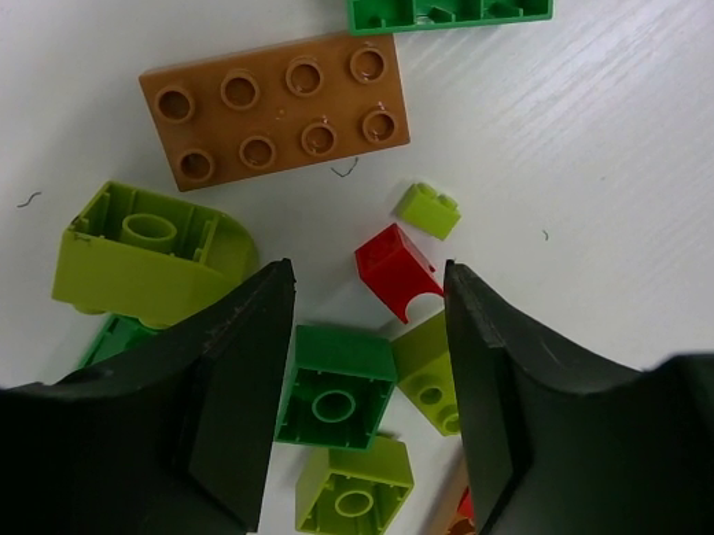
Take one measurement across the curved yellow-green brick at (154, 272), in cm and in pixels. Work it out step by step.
Physical size ≈ 3.6 cm
Edges: (142, 325), (173, 198)
Size in the image = √((173 - 142)² + (325 - 198)²) = 131 px
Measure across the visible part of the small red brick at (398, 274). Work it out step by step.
Physical size ≈ 2.2 cm
Edges: (370, 240), (416, 296)
Size in the image = √((416 - 370)² + (296 - 240)²) = 72 px
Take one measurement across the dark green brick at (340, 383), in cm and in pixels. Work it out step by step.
Physical size ≈ 3.8 cm
Edges: (328, 447), (351, 328)
Size in the image = √((351 - 328)² + (447 - 328)²) = 121 px
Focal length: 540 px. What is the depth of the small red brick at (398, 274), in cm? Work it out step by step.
Depth = focal length · physical size / size in the image = 540 · 2.2 / 72 = 16.5 cm
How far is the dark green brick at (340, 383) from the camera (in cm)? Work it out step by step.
Depth = focal length · physical size / size in the image = 540 · 3.8 / 121 = 17.0 cm
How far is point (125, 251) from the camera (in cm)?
12.4
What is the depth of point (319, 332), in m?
0.171
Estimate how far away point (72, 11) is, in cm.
12.9
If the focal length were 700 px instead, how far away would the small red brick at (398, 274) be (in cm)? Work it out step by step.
Depth = focal length · physical size / size in the image = 700 · 2.2 / 72 = 21.4 cm
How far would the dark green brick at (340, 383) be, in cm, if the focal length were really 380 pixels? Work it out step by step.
Depth = focal length · physical size / size in the image = 380 · 3.8 / 121 = 11.9 cm
